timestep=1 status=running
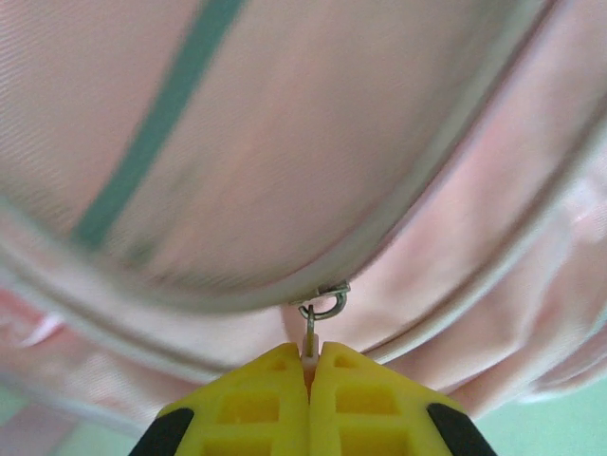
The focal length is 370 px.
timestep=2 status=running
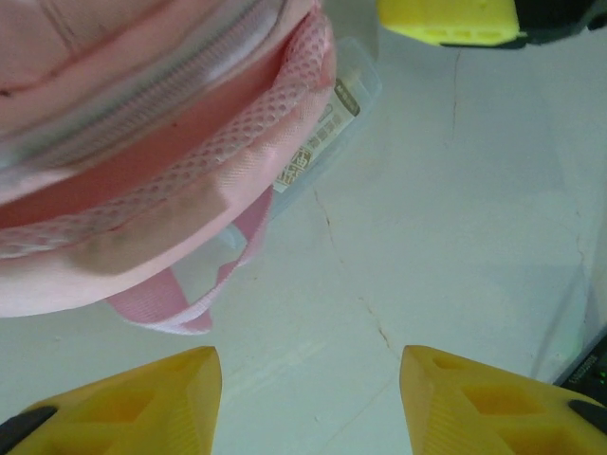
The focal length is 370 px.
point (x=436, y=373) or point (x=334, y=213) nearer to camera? Point (x=436, y=373).
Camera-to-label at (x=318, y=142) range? Approx. 20 cm.
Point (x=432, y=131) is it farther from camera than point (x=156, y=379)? Yes.
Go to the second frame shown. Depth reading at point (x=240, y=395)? Approx. 17 cm.
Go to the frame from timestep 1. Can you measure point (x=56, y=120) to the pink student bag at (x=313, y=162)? Approx. 8 cm.
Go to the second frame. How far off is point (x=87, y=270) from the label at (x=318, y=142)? Approx. 13 cm.
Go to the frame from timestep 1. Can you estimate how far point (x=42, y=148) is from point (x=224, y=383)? Approx. 10 cm.
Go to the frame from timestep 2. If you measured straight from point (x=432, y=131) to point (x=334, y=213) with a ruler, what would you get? Approx. 10 cm.
